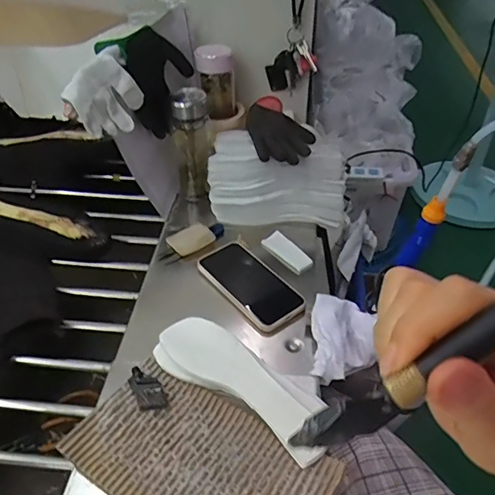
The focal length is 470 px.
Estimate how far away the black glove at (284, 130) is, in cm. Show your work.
Edge pixels: (249, 110), (309, 155)
True size ≈ 12.1 cm
Size in the image = √((309 - 249)² + (155 - 110)²) = 75 px
Depth = focal length · true size / size in the image = 470 · 12.1 / 75 = 75.8 cm
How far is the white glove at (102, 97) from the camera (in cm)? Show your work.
Edge pixels: (93, 59), (130, 132)
True size ≈ 11.5 cm
Size in the image = √((130 - 93)² + (132 - 59)²) = 82 px
Depth = focal length · true size / size in the image = 470 · 11.5 / 82 = 65.9 cm
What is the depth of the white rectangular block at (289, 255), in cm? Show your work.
Edge pixels: (268, 236), (307, 270)
True size ≈ 7.8 cm
Size in the image = √((307 - 268)² + (270 - 236)²) = 52 px
Depth = focal length · true size / size in the image = 470 · 7.8 / 52 = 70.5 cm
